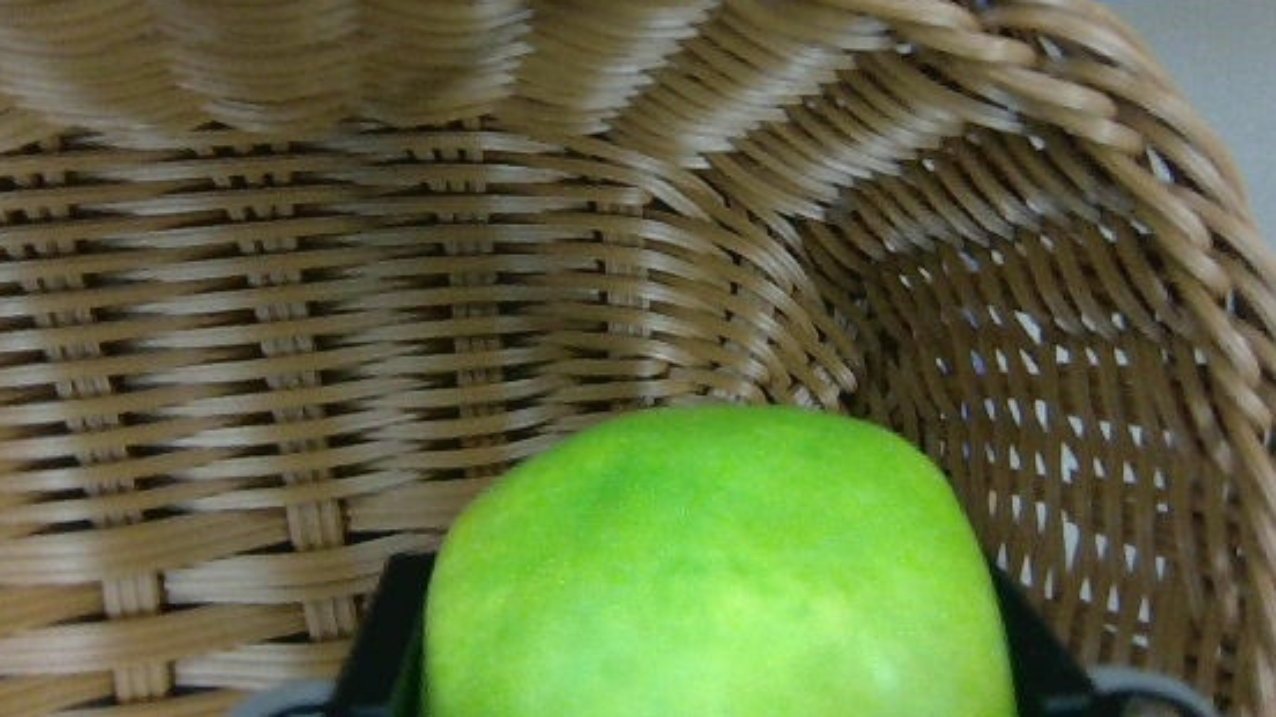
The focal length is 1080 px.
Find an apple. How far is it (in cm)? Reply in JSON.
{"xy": [696, 586], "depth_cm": 12.0}
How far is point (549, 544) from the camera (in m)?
0.128
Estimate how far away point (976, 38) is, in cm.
13.3
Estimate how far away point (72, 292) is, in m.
0.167
